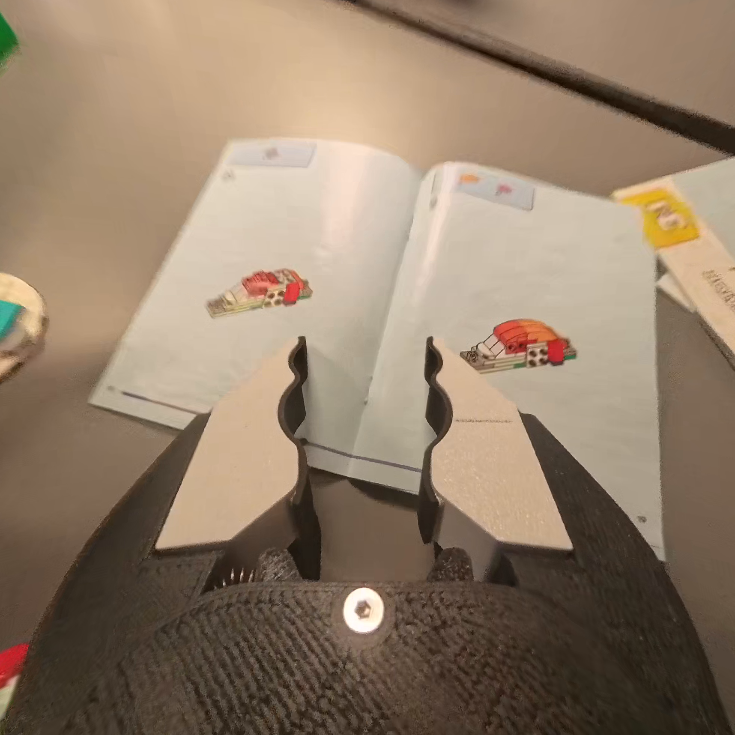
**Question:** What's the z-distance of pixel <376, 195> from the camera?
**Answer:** 19.1 cm

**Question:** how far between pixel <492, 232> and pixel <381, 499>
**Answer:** 14.1 cm

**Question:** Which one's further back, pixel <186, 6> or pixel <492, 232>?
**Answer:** Pixel <186, 6>

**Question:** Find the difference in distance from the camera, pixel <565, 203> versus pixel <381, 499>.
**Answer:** 4.2 cm

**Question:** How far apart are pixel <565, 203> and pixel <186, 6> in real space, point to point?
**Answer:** 32.2 cm

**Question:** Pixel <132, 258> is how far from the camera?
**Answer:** 18.8 cm

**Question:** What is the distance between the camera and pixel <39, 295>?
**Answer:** 18.0 cm

